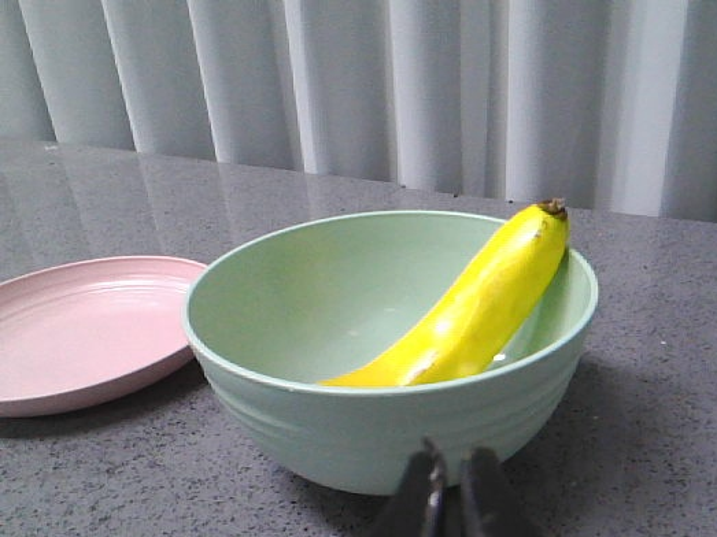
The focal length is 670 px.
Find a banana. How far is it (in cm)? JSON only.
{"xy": [495, 293], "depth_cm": 34.2}
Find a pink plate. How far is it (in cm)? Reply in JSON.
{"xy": [89, 328], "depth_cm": 48.1}
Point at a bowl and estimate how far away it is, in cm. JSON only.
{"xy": [296, 307], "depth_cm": 39.5}
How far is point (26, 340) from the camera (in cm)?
46.7
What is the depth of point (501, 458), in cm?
29.2
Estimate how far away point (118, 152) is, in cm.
95.1
